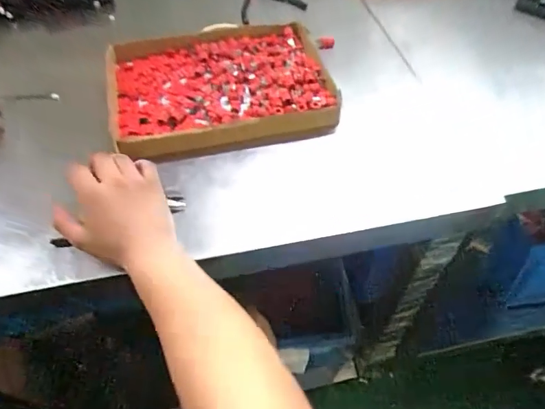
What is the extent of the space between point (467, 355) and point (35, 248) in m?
1.058

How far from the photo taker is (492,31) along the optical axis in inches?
34.16

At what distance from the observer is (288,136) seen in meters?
0.607

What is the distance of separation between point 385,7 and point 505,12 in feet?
0.763

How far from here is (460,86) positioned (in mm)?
986

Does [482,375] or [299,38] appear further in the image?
[482,375]

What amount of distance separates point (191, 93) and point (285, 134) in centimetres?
16.1

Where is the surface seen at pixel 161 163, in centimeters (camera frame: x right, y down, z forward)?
(-14.3, -5.2, 55.6)

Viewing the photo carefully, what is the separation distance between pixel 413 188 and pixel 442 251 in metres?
0.547

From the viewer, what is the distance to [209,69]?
684 mm

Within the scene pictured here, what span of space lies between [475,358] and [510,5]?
843 millimetres

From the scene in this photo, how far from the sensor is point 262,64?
665 millimetres

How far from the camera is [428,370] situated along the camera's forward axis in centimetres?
108.9

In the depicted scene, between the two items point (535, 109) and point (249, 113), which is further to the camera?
point (535, 109)

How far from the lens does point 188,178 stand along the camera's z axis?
55.6 cm

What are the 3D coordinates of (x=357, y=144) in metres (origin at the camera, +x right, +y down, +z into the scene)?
(0.217, -0.152, 1.084)

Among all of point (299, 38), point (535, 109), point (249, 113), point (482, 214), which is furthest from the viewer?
point (535, 109)

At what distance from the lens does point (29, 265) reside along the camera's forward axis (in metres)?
0.478

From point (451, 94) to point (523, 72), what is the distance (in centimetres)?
15.7

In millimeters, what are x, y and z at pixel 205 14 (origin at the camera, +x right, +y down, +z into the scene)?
(-158, -448, 1016)

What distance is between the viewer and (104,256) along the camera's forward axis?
0.461m

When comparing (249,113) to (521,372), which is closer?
(249,113)

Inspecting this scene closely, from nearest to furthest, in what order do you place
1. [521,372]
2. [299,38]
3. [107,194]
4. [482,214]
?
[107,194]
[482,214]
[299,38]
[521,372]
